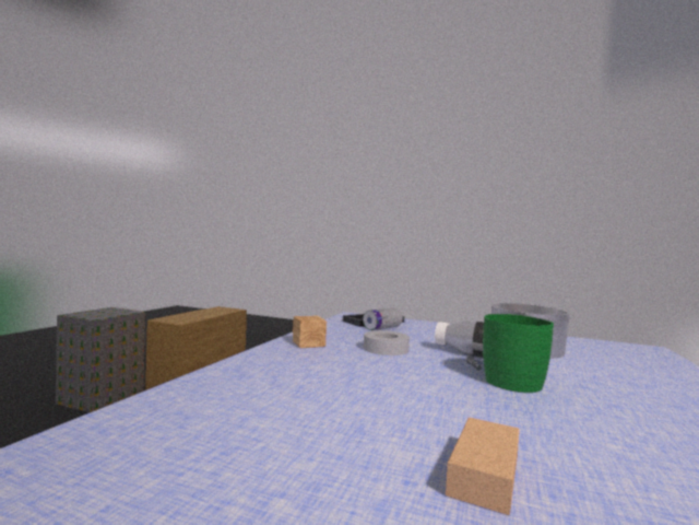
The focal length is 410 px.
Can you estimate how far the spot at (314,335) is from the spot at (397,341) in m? 0.110
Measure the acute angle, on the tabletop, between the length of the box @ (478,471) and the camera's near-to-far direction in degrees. 25
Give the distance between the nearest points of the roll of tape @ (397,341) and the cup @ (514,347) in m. 0.109
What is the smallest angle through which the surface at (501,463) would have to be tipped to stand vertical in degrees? 90
